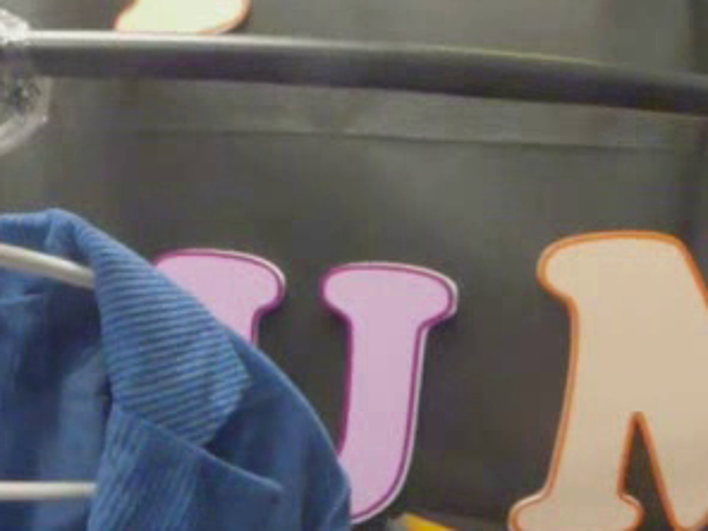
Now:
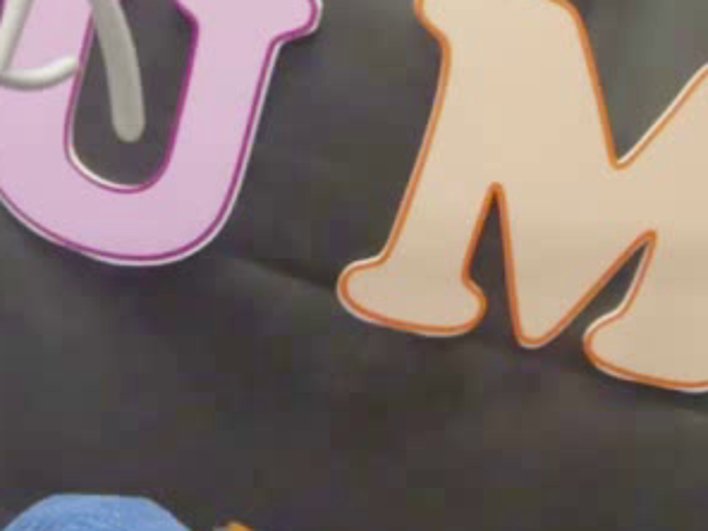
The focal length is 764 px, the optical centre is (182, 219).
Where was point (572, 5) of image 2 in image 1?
[677, 239]
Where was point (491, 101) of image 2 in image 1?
[619, 345]
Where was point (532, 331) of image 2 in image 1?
[687, 520]
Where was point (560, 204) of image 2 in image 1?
[696, 414]
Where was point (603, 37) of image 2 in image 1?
out of view
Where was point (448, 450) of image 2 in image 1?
out of view
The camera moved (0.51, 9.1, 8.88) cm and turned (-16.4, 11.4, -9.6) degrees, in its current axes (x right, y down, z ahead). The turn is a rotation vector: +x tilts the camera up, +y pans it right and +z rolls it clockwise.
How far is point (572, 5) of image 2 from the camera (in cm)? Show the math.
Match in image 1: (677, 239)
Lens distortion: too large to triangulate
Depth: about 48.0 cm
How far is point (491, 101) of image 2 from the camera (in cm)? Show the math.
Match in image 1: (619, 345)
Lens distortion: too large to triangulate
Depth: about 50.7 cm
